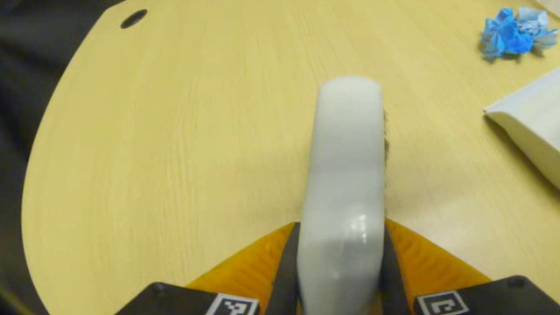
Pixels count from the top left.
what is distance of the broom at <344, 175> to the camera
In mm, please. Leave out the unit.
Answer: 124
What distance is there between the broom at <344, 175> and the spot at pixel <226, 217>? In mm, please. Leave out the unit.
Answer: 100
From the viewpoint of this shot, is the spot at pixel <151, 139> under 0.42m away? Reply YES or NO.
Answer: YES
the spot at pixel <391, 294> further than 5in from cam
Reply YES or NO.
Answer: NO
